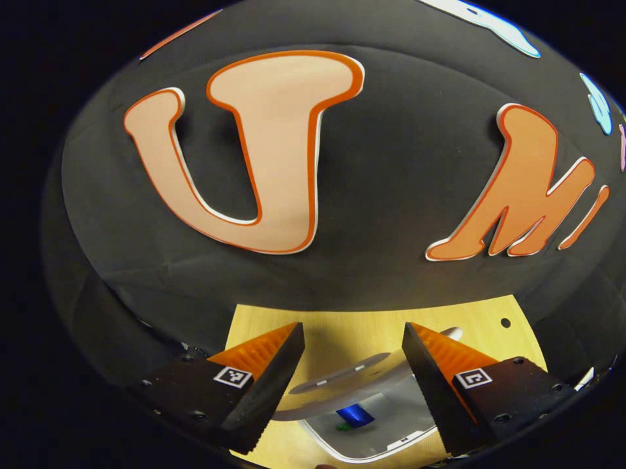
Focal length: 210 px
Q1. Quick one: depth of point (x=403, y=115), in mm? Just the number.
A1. 163

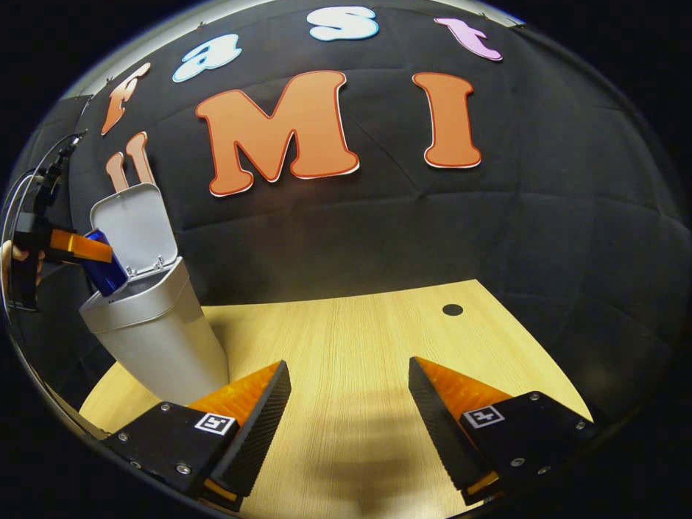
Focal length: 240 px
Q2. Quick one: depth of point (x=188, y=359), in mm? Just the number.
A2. 303

